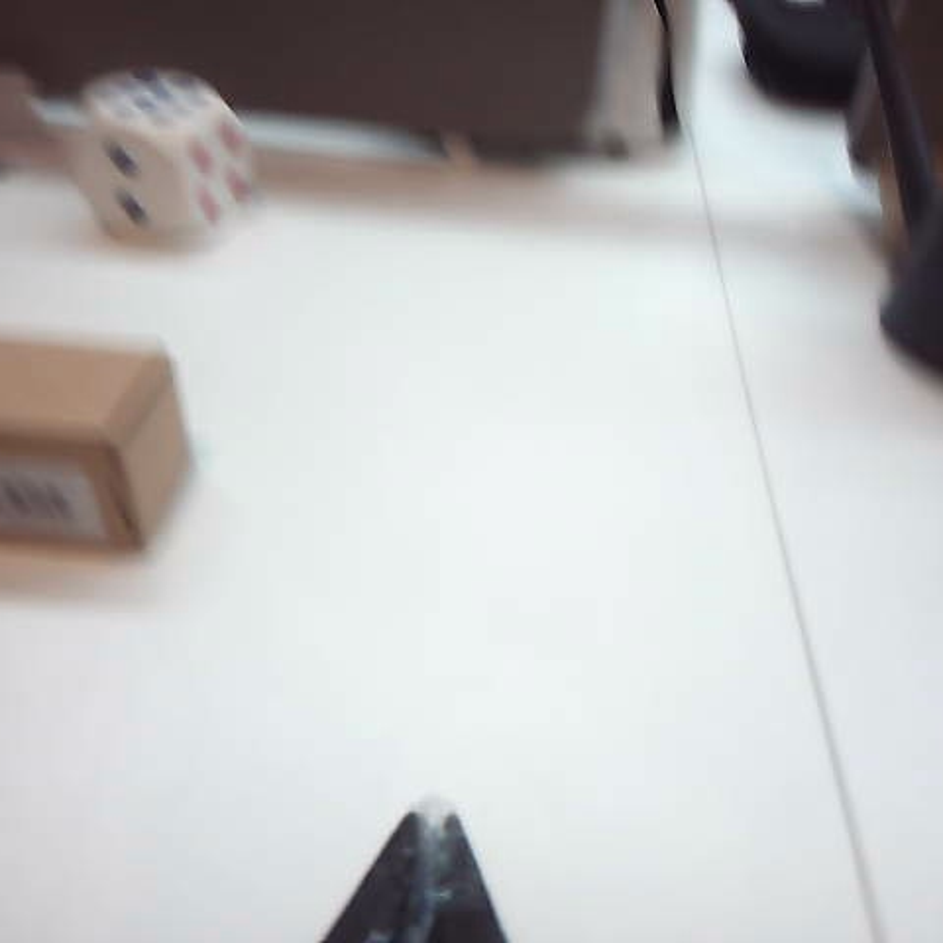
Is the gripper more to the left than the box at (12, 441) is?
no
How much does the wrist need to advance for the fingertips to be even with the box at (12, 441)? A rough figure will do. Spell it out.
two hundred thirty millimetres
